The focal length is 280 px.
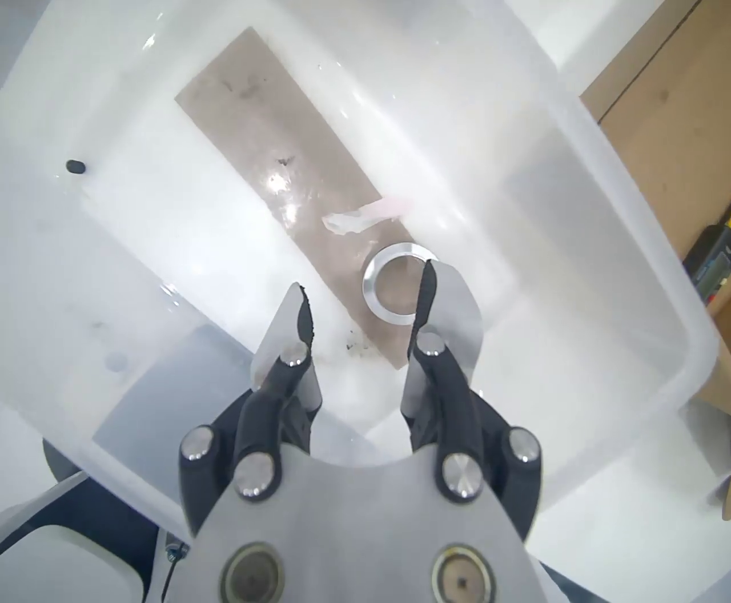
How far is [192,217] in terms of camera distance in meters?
0.16

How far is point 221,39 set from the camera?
14.0 centimetres

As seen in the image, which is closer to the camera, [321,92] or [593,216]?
[321,92]

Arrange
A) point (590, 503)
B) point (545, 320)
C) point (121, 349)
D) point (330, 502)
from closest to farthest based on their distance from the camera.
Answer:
point (330, 502) → point (121, 349) → point (545, 320) → point (590, 503)

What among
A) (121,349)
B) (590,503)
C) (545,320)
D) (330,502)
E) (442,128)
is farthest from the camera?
(590,503)

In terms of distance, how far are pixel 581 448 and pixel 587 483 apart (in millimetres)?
44

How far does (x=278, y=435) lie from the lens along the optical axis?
6.6 cm

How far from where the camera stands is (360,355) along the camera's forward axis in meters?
0.19

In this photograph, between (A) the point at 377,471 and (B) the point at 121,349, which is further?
(B) the point at 121,349

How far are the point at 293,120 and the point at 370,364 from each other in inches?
6.22

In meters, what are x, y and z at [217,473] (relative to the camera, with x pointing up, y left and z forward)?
(-0.043, 0.035, 0.063)

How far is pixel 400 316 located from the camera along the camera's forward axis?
0.569 ft

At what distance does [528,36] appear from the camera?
0.06 meters

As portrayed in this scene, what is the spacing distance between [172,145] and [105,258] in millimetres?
81

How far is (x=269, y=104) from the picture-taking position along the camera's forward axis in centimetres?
14.9

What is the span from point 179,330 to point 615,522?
1.375 ft

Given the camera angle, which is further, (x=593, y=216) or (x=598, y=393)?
(x=598, y=393)

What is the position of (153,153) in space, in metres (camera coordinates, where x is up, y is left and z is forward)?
(0.081, 0.125, 0.153)

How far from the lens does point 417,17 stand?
0.14 metres

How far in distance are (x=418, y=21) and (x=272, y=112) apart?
0.311ft

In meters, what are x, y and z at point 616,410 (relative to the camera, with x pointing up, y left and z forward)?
(-0.096, -0.201, 0.206)

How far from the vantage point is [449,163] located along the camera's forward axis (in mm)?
160

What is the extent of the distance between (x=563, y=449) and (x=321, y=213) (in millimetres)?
260
